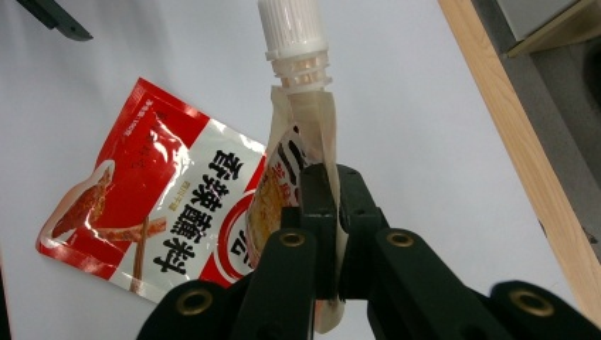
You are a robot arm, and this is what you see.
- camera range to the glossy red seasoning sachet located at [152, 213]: 239 mm.
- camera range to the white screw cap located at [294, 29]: 93 mm.
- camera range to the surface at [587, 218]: 1194 mm.
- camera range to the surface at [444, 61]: 381 mm.
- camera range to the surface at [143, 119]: 256 mm.
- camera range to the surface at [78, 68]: 267 mm.
